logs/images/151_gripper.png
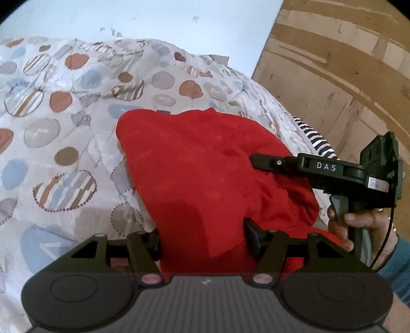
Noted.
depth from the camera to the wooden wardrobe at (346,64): 0.670 m
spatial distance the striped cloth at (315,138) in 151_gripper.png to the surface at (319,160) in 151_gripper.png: 0.623 m
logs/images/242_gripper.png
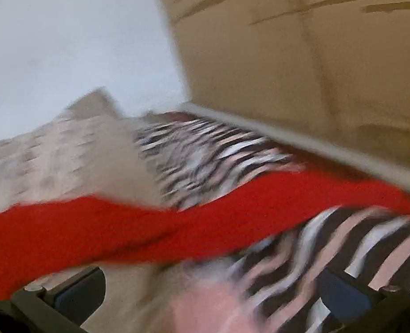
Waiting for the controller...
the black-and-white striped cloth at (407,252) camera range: 0.178 m
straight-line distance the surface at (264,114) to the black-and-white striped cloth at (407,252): 0.734 m
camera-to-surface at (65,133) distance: 0.640 m
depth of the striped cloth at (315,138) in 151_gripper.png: 0.675 m
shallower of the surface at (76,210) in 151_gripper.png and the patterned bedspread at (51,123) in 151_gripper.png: The surface at (76,210) in 151_gripper.png
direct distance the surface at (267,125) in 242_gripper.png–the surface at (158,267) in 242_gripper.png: 0.583 m
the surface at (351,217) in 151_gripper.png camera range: 0.166 m
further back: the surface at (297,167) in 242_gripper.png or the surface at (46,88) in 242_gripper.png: The surface at (46,88) in 242_gripper.png
